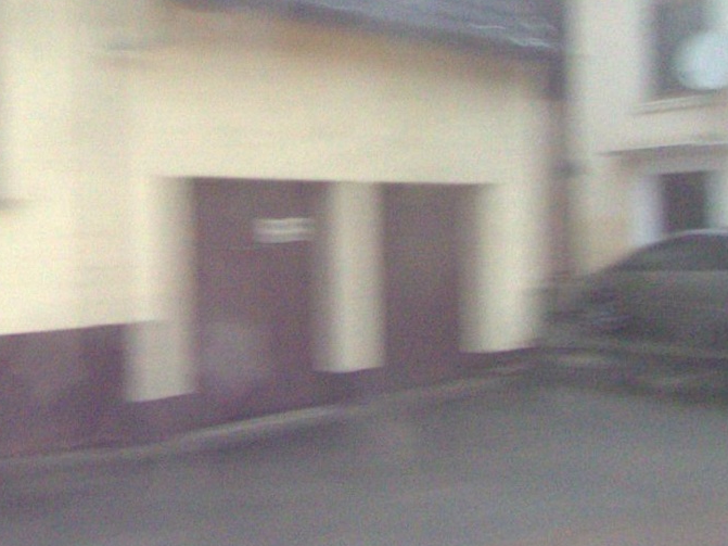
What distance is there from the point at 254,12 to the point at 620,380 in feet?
17.8

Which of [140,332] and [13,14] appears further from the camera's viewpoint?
[140,332]

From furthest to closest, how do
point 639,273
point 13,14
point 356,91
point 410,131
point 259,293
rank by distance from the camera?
point 639,273
point 410,131
point 356,91
point 259,293
point 13,14

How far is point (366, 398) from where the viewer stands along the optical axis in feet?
33.1

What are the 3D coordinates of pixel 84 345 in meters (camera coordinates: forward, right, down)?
(7.43, -1.95, 0.51)

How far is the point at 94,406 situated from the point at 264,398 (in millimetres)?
2143

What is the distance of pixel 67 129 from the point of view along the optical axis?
7339mm

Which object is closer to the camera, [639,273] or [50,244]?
[50,244]

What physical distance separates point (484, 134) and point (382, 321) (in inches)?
94.7

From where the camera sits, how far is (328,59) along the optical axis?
382 inches

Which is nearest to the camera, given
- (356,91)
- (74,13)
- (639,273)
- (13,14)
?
(13,14)

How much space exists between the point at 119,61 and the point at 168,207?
1.15 metres

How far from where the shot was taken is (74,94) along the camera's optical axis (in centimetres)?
738

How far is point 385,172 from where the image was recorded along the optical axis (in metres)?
10.4

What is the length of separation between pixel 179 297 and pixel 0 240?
1.71 meters

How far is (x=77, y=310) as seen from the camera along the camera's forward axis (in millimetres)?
7404

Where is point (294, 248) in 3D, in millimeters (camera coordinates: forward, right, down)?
(9660, -617, -214)

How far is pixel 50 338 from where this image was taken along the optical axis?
715 cm

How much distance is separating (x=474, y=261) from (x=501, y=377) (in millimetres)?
1204

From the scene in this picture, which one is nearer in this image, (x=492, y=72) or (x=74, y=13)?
(x=74, y=13)

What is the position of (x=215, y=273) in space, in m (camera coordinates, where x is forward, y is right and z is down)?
(8.81, -1.21, 0.00)

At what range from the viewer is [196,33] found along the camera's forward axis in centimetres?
837

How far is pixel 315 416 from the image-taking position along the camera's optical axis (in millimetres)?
9316
